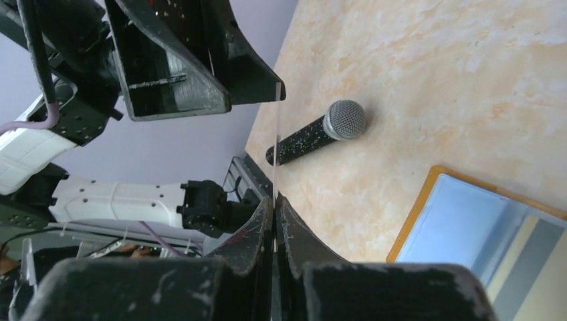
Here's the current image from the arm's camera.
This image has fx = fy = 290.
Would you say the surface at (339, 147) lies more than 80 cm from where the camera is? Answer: nope
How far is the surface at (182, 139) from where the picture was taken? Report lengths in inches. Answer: Close to 30.3 in.
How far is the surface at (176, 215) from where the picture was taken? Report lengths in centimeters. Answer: I'd say 47.9 cm.
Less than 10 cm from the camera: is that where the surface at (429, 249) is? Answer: nope
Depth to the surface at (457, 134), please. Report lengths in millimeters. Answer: The camera is 253 mm from the surface at (457, 134).
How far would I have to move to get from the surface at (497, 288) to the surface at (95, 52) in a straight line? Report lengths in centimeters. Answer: Straight line: 36.8 cm.
